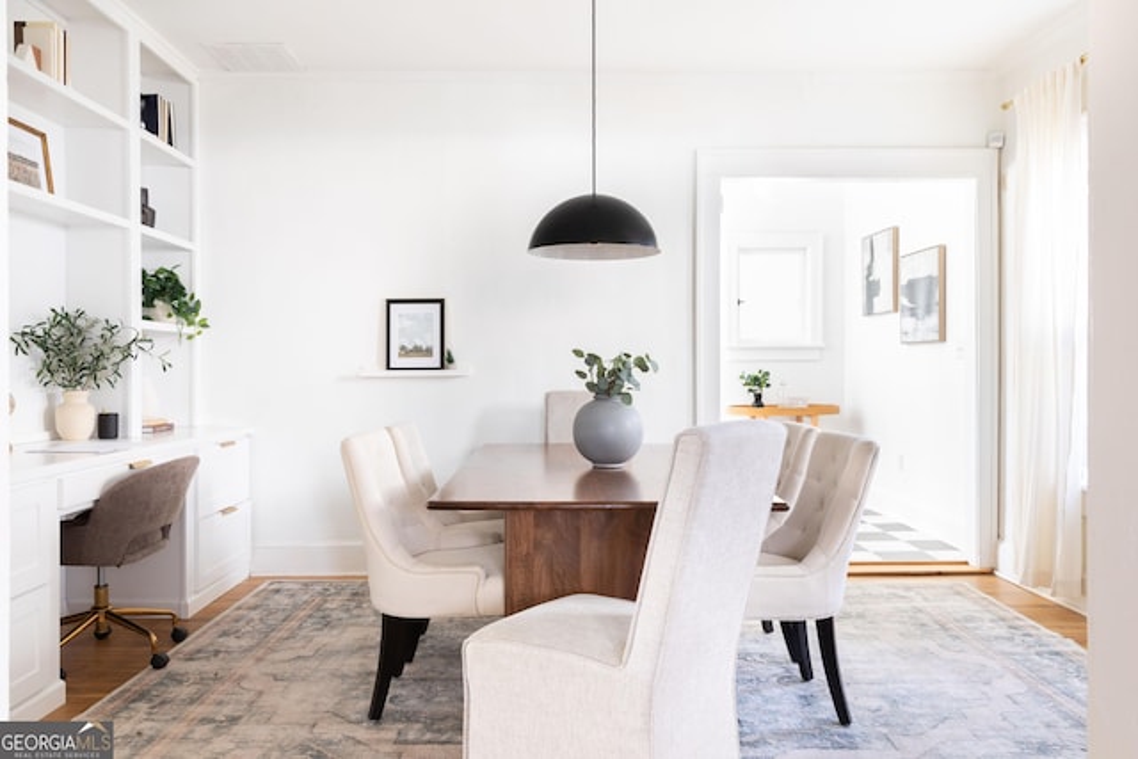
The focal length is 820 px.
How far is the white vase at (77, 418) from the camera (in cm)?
342.6
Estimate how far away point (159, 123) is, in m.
3.988
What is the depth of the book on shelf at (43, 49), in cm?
321.7
